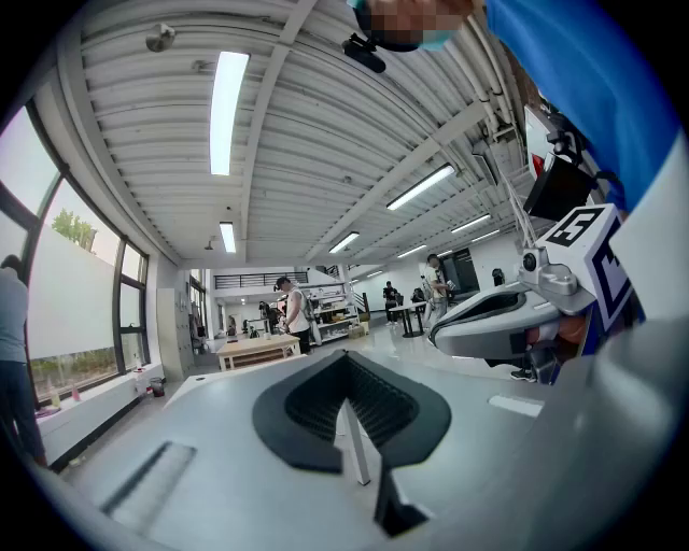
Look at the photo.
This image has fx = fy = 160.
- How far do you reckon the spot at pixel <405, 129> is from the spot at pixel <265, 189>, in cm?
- about 205.1 centimetres
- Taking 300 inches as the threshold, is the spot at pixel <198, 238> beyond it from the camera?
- no
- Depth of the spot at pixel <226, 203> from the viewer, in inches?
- about 84.5 inches
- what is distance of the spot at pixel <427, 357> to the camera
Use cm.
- about 224.9 centimetres
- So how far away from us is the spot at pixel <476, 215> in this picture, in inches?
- about 163.9 inches
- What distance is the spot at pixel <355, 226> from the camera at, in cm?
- about 392.5 centimetres
